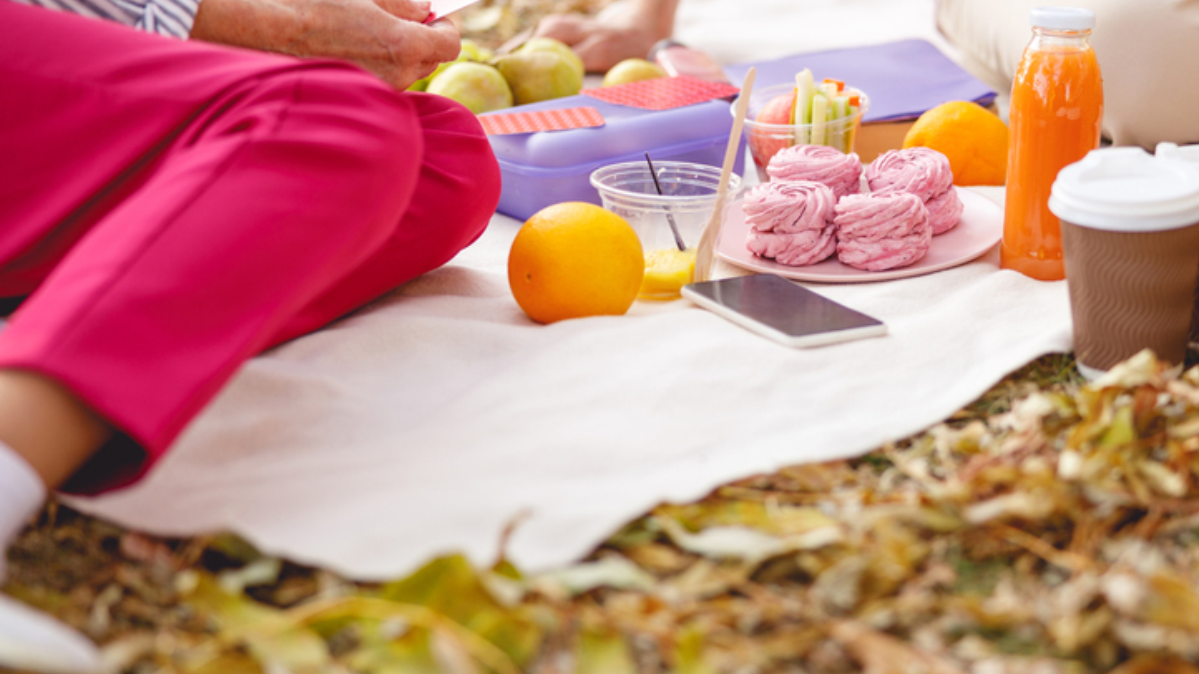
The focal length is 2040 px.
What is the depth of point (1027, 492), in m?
1.16
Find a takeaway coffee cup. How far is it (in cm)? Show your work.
Position in the image: (1130, 253)
Endpoints: (1125, 359), (1131, 148)
Size in pixels = √((1131 − 1125)² + (359 − 148)²) = 211 px
Physical size ≈ 13.2 cm
Depth = focal length × physical size / size in pixels = 2040 × 13.2 / 211 = 127.6 cm
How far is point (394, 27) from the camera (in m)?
1.36
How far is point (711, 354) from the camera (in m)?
1.31
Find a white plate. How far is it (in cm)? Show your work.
Position in the image: (839, 273)
Endpoints: (723, 259), (1002, 236)
Size in pixels = √((1002 − 723)² + (259 − 236)²) = 280 px
Physical size ≈ 20.7 cm
Depth = focal length × physical size / size in pixels = 2040 × 20.7 / 280 = 150.8 cm
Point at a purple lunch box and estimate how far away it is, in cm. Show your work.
Position in the image: (600, 148)
Endpoints: (504, 171), (729, 122)
Size in pixels = √((729 − 504)² + (171 − 122)²) = 230 px
Physical size ≈ 17.8 cm
Depth = focal length × physical size / size in pixels = 2040 × 17.8 / 230 = 157.9 cm
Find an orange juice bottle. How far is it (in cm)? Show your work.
Position in the image: (1047, 133)
Endpoints: (1023, 273), (1070, 7)
Size in pixels = √((1070 − 1023)² + (273 − 7)²) = 270 px
Physical size ≈ 18.7 cm
Depth = focal length × physical size / size in pixels = 2040 × 18.7 / 270 = 141.3 cm
